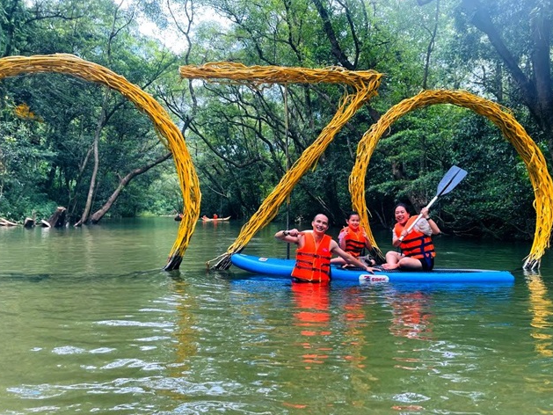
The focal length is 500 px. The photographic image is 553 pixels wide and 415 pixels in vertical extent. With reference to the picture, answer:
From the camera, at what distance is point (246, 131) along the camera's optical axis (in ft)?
114

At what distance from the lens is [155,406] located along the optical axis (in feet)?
8.06

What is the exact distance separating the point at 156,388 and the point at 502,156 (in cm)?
1394

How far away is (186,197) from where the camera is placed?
716 centimetres

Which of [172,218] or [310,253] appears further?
[172,218]

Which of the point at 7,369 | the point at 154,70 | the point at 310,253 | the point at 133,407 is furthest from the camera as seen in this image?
the point at 154,70

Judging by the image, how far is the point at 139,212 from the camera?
5258 cm

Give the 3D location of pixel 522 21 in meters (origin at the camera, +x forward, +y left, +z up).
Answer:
(11.09, -5.45, 4.11)

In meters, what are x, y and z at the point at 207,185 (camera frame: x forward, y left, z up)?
(42.28, 5.77, 1.88)

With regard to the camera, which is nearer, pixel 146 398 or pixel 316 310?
pixel 146 398

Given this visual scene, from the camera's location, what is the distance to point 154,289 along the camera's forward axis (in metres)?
6.07

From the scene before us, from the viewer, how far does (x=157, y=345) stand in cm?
356

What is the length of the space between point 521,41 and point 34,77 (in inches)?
875

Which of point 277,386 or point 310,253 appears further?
point 310,253

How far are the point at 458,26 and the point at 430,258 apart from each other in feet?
26.7

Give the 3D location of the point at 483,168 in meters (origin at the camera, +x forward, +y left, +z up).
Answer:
(15.12, -6.28, 1.18)

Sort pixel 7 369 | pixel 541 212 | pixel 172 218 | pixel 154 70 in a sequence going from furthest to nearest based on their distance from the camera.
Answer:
pixel 172 218 > pixel 154 70 > pixel 541 212 > pixel 7 369

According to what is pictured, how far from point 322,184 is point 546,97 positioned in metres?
11.4

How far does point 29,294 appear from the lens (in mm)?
5587

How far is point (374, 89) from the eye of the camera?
26.8 feet

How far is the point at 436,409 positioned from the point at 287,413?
0.73 meters

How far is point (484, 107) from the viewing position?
331 inches

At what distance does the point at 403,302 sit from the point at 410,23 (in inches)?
607
